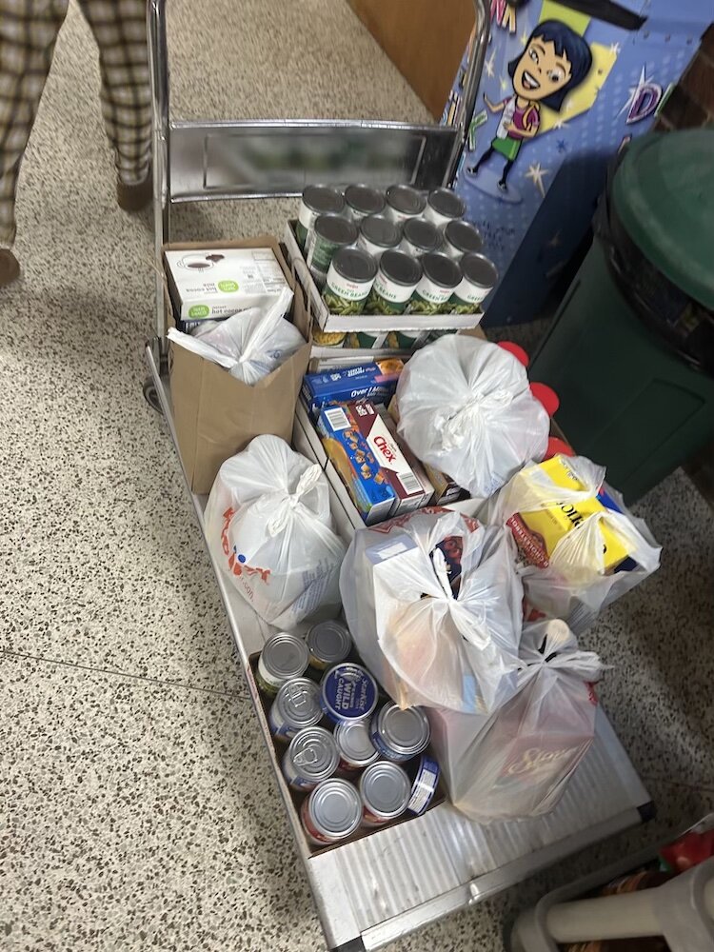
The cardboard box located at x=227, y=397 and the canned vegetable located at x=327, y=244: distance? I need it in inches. 11.4 inches
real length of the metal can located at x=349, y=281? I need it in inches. 4.2 inches
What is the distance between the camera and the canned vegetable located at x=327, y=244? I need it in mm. 1393 millimeters
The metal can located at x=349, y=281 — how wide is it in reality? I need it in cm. 7.1 centimeters
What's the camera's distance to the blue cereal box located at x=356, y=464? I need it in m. 1.406 meters
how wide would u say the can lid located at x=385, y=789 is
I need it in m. 0.074 meters
